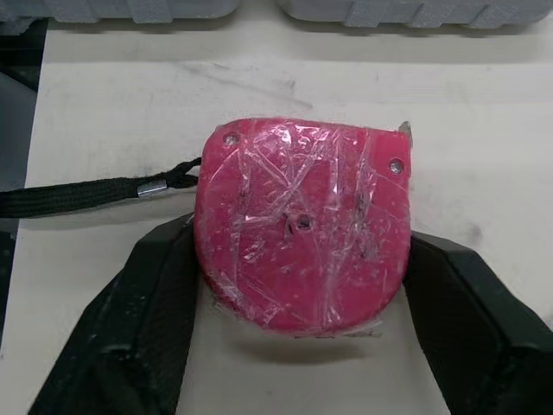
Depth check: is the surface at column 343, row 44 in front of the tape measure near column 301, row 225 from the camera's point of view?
Nope
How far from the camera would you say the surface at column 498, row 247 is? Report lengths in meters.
0.108 m
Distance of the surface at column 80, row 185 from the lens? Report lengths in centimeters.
9.9 cm
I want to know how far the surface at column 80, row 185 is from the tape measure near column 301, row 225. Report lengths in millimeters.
67 mm
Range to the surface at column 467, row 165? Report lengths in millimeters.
115 mm
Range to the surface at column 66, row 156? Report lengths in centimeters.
10.0 cm
